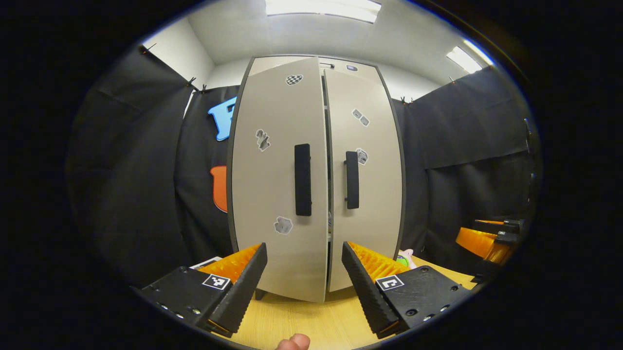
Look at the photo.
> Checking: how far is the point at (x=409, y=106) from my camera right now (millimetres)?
1141 millimetres or so.
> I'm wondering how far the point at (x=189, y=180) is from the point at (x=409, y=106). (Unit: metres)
My estimate is 1.951 metres.
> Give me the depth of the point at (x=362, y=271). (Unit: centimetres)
8.8 centimetres, roughly.
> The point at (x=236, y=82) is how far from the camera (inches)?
About 48.5 inches from the camera.
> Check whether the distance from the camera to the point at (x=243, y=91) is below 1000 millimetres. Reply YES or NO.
YES.
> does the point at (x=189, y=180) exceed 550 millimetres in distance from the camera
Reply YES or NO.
YES.
